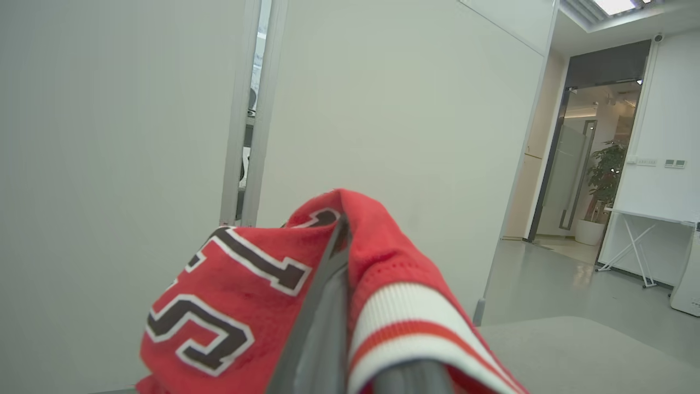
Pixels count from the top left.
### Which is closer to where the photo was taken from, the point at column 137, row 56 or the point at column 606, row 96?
point at column 137, row 56

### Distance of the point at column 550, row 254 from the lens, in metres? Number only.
3.123

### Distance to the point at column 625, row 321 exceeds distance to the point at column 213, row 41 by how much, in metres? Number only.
1.165

